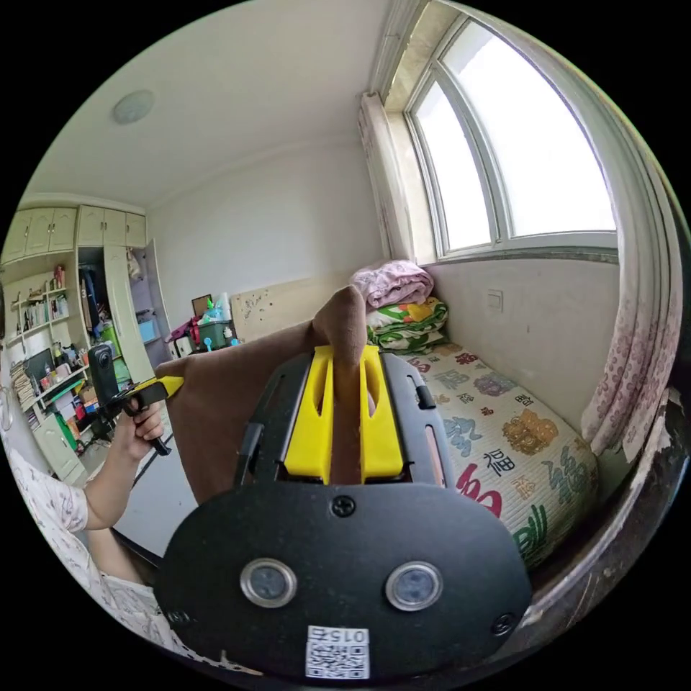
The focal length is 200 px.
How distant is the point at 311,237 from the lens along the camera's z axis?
7.468ft

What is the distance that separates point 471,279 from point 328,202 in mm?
2052

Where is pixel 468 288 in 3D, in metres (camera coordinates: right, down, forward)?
(0.742, -0.378, 1.063)

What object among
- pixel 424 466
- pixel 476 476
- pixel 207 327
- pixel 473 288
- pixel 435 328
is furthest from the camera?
pixel 207 327

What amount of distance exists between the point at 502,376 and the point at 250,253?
111.81 inches

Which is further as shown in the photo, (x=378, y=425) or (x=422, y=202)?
(x=422, y=202)

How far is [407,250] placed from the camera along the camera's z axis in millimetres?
1648

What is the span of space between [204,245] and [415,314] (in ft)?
9.249

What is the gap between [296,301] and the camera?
2.453 metres

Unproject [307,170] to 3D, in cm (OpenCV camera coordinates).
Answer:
(-49.4, -231.6, 197.0)

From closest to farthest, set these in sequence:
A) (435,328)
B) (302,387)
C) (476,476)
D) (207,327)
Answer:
(302,387)
(476,476)
(435,328)
(207,327)

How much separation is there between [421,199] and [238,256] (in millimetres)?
2252

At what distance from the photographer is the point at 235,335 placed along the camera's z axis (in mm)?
2444

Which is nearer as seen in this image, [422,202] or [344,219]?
[422,202]

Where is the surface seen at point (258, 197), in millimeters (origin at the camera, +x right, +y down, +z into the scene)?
(-1141, -1990, 2037)

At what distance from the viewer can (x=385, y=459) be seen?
6.1 centimetres

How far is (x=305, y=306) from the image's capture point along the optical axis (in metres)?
2.464

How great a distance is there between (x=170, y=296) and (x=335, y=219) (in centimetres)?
262.2

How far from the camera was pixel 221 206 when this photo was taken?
6.596ft

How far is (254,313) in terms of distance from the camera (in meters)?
2.436

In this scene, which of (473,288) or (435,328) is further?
(435,328)

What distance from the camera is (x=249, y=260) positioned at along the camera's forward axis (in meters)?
2.304

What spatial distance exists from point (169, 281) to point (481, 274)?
365.1 cm
